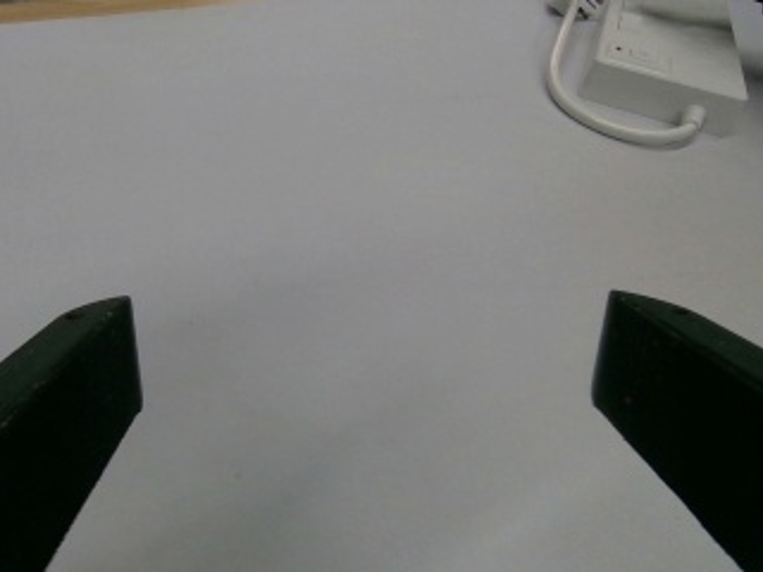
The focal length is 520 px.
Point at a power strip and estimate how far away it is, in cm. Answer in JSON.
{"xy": [664, 65], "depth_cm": 30.8}
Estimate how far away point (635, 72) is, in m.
0.304
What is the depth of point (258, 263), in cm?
20.7
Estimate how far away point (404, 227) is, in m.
0.229
